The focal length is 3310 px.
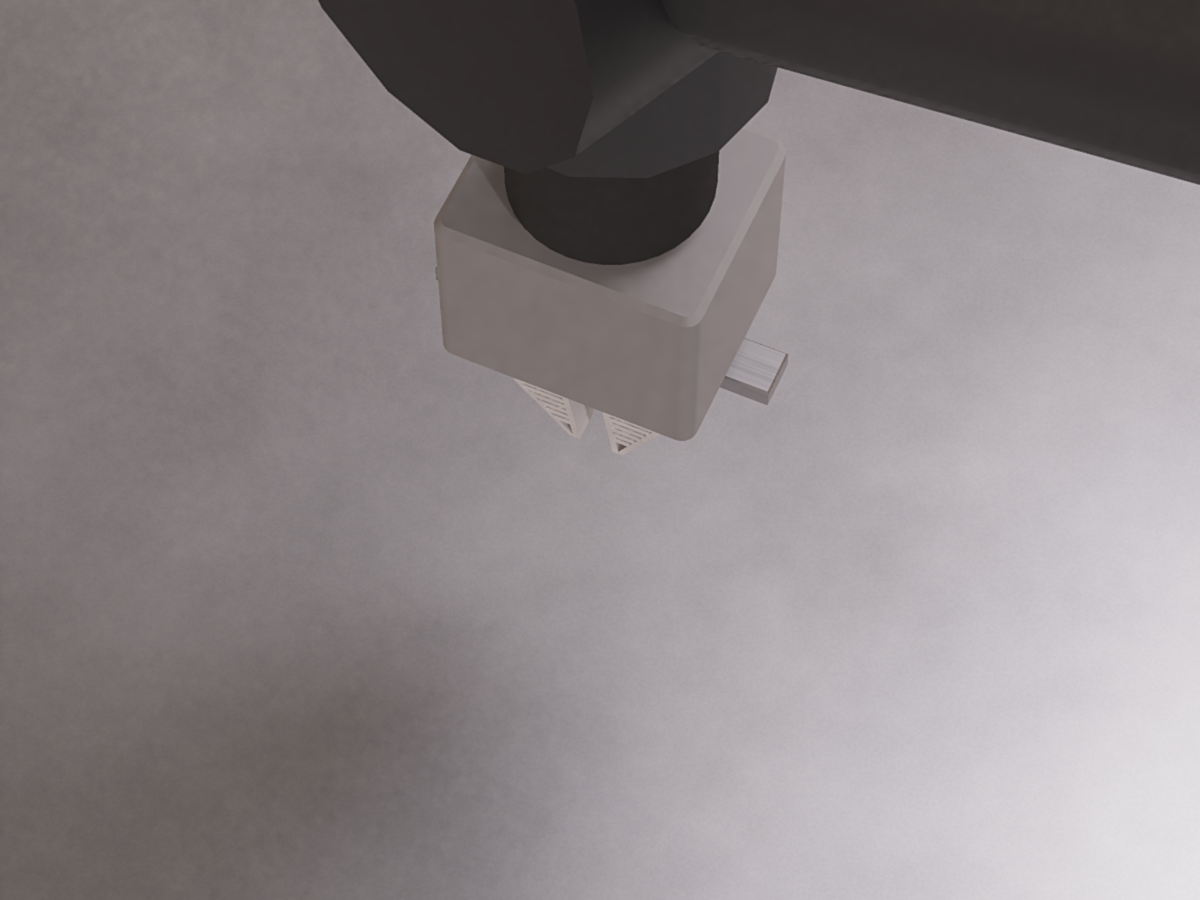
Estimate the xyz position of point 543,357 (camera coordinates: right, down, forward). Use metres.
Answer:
(-0.014, -0.022, 0.791)

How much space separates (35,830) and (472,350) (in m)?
0.190

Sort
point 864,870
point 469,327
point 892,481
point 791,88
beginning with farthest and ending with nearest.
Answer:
point 791,88
point 892,481
point 864,870
point 469,327

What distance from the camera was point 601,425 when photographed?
0.961 meters

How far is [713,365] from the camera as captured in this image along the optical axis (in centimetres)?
78.7

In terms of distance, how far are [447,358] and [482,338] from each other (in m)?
0.179

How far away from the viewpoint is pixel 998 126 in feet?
1.931

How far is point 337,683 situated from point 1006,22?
40.8 centimetres

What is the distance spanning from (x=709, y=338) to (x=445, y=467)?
197mm

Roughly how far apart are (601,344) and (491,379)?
0.650 ft

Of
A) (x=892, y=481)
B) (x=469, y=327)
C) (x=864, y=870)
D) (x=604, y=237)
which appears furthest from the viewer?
(x=892, y=481)

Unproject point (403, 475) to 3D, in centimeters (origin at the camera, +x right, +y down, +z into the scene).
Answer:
(-5.6, 0.7, 95.0)

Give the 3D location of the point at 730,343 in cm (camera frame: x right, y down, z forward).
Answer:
(3.1, -2.6, 79.7)

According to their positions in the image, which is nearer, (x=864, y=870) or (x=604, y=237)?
(x=604, y=237)

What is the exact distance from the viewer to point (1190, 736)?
901mm

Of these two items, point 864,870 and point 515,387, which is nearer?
point 864,870

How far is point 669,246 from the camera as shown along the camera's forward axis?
2.480 feet

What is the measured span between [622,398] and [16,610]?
0.722ft

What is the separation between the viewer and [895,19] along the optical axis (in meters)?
0.570

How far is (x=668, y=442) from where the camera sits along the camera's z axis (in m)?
0.957

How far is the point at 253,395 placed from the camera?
966 millimetres

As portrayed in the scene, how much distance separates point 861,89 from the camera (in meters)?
0.614
